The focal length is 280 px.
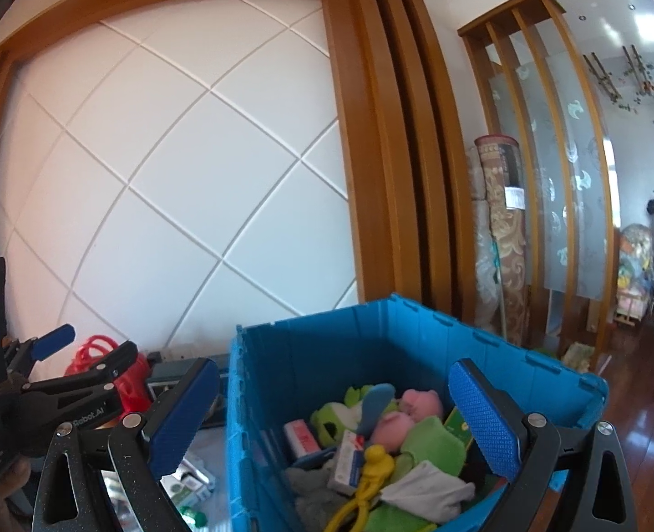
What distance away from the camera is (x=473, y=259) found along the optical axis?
3.305 feet

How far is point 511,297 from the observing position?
103.2 cm

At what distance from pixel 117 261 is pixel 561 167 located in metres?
1.829

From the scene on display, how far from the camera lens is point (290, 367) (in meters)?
0.638

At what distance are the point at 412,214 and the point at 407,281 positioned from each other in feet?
0.728

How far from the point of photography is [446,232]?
0.945m

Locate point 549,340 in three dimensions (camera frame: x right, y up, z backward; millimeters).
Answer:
(1187, -381, -1116)

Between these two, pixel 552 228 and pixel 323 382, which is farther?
pixel 552 228

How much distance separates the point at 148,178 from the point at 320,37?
84.0cm

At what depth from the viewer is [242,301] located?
2.931ft

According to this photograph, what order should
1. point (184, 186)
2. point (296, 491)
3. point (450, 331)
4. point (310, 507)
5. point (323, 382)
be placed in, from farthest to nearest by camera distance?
point (184, 186)
point (323, 382)
point (450, 331)
point (296, 491)
point (310, 507)

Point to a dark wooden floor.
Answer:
(650,404)

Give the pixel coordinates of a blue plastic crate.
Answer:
(267, 404)

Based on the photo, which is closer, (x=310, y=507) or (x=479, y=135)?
(x=310, y=507)

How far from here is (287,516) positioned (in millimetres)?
223

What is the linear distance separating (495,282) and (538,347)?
57.8 cm

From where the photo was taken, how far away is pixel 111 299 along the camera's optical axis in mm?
739

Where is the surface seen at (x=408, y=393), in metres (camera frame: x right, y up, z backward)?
(0.162, -0.254, -0.504)

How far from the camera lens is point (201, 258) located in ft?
2.747
